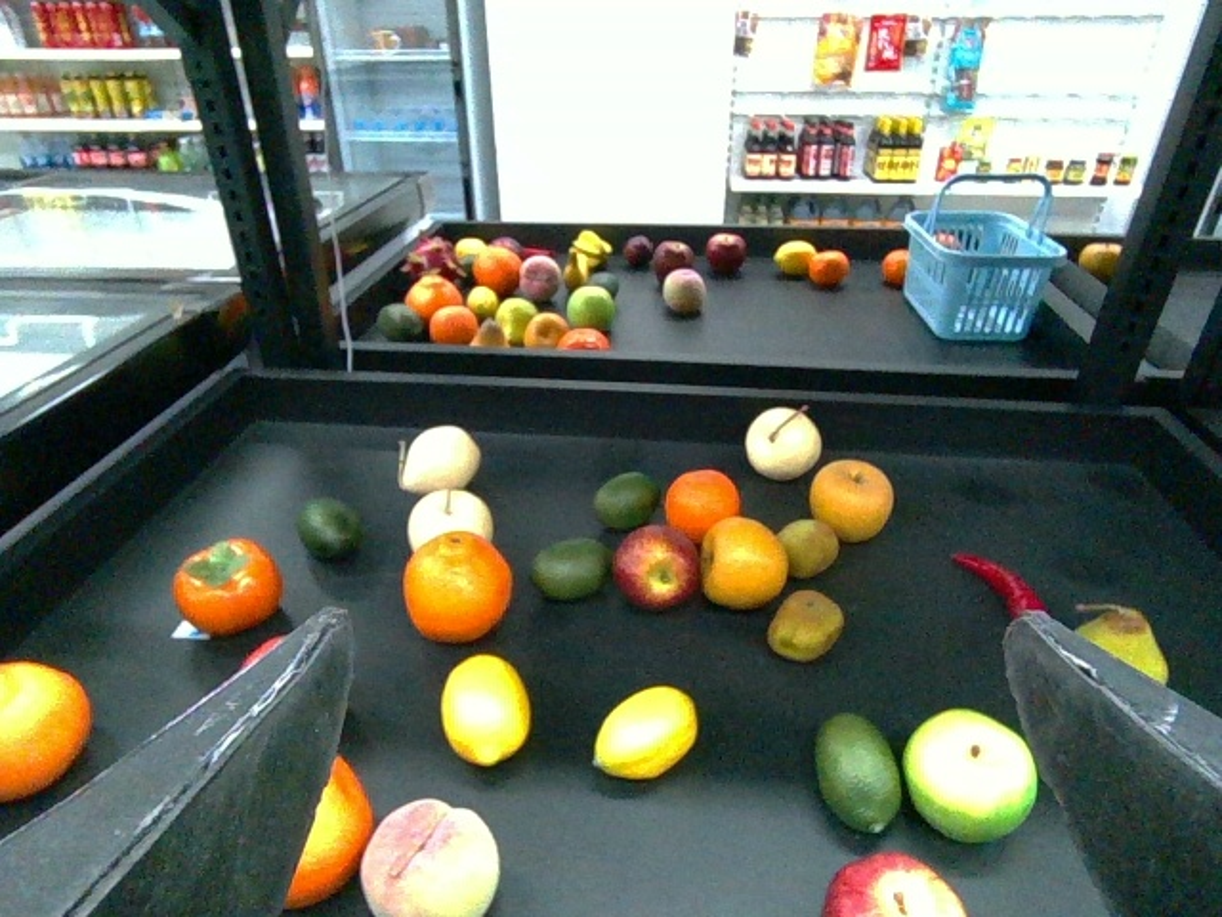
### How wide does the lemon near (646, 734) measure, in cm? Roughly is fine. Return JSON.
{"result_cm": 7}

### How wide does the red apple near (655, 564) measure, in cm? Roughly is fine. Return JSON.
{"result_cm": 8}

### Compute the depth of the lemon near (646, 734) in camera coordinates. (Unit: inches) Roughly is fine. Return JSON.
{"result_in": 22}

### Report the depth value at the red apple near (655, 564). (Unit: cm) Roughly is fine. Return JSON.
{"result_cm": 70}

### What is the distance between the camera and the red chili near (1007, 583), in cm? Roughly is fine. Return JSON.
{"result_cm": 72}

